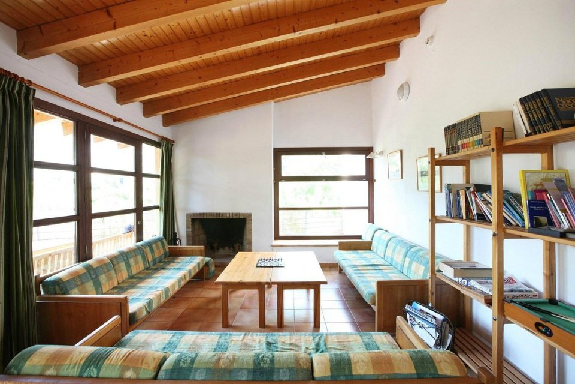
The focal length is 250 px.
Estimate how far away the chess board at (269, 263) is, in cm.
296.5
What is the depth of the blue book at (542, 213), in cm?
119.9
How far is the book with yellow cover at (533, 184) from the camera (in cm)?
126.8
